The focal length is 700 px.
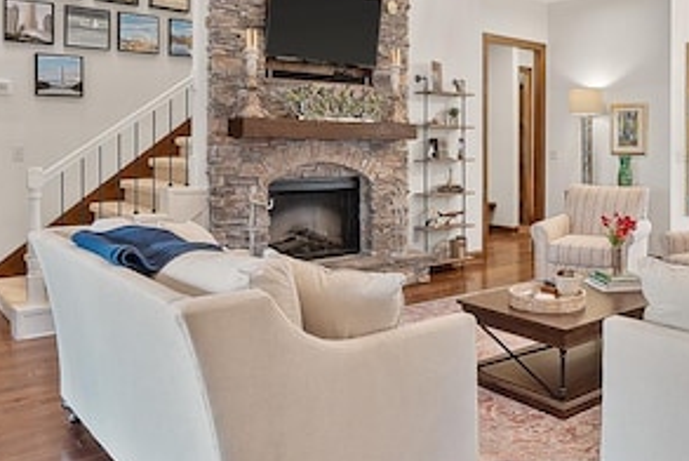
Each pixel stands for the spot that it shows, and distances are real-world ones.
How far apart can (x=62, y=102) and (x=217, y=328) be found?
5.01m

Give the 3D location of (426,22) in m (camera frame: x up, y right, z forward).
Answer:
(2.06, 0.81, 6.68)

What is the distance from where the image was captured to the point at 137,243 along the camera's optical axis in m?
2.79

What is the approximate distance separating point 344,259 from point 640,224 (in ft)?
8.18

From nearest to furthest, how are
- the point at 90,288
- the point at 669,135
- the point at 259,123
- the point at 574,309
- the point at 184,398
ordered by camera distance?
the point at 184,398 < the point at 90,288 < the point at 574,309 < the point at 259,123 < the point at 669,135

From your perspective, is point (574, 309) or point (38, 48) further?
point (38, 48)

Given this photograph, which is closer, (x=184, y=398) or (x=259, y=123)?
(x=184, y=398)

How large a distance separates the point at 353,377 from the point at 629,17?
6.13 m

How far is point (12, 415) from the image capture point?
3.76m

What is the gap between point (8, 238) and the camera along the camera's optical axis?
612 cm

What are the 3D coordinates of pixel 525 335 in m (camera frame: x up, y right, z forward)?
(-0.48, 0.85, 3.24)

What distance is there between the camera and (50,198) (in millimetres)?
6260

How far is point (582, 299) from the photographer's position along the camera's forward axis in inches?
136

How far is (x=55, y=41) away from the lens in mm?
6158

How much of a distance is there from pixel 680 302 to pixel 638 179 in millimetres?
5316

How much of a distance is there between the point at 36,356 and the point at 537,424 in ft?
9.89

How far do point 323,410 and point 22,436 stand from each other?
6.35 ft

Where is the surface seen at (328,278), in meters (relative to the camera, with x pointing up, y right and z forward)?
(-0.14, -0.04, 2.34)

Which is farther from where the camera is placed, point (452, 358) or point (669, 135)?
point (669, 135)

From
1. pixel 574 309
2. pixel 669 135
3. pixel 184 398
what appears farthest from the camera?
pixel 669 135

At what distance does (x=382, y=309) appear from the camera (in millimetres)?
2316

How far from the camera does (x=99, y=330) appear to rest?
274 centimetres

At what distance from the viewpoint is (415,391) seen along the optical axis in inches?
90.3
